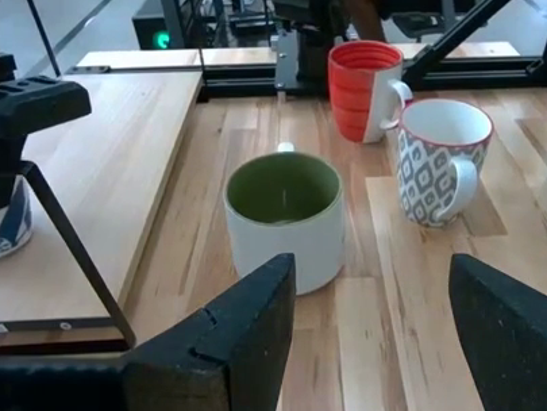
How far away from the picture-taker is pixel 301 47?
2.017ft

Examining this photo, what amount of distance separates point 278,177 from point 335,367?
166mm

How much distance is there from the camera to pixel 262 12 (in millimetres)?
2483

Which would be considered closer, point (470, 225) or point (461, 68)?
point (470, 225)

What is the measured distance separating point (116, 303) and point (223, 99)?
0.39 meters

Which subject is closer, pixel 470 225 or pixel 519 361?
pixel 519 361

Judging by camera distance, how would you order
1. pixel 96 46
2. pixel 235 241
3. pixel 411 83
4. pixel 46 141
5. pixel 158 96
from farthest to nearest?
1. pixel 96 46
2. pixel 411 83
3. pixel 158 96
4. pixel 46 141
5. pixel 235 241

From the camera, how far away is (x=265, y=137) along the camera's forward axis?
0.57 metres

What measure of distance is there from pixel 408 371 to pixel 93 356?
241 millimetres

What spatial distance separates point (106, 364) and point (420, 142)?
0.36 metres

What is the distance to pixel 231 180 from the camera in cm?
36.3

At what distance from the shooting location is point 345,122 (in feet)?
1.74

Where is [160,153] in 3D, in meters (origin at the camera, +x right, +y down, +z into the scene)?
(-0.118, -0.055, 0.485)

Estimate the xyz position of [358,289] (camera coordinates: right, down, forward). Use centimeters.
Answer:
(7.5, 7.4, 37.6)

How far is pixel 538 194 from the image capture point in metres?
0.44

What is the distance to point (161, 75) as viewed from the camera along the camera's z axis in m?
0.63

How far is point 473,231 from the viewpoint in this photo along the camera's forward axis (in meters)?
0.41
